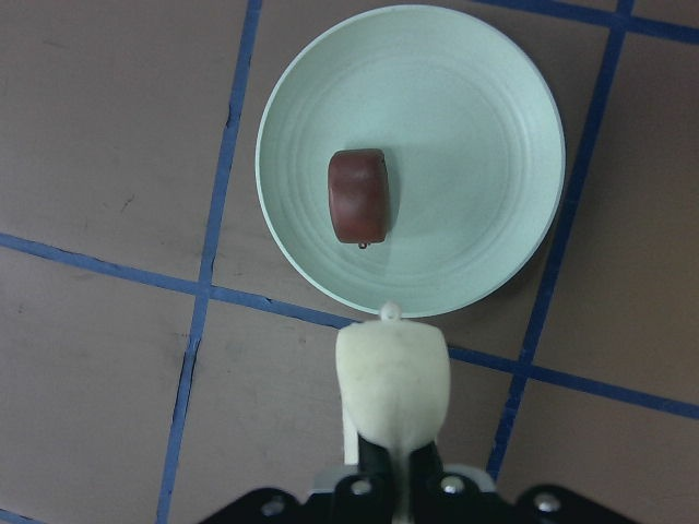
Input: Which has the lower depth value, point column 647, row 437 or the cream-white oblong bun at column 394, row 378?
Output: The cream-white oblong bun at column 394, row 378.
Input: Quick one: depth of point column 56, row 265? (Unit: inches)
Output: Approximately 15.5 inches.
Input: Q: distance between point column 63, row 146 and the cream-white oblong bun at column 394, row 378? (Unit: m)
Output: Approximately 0.344 metres.
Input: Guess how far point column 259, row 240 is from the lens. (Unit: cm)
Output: Approximately 37.0 centimetres.
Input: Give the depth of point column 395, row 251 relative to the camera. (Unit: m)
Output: Approximately 0.355 metres.
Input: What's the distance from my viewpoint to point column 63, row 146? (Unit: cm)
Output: Approximately 37.9 centimetres.
